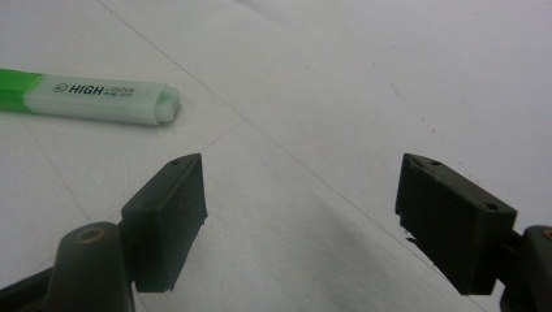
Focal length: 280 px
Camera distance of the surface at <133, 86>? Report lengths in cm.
approximately 15.6 cm
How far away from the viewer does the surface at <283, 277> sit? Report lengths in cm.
approximately 11.7 cm
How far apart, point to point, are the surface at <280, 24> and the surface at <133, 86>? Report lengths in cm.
approximately 12.2 cm
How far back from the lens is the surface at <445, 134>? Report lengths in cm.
approximately 16.2 cm
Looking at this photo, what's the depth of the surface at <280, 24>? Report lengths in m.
approximately 0.220 m
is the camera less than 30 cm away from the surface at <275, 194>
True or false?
true
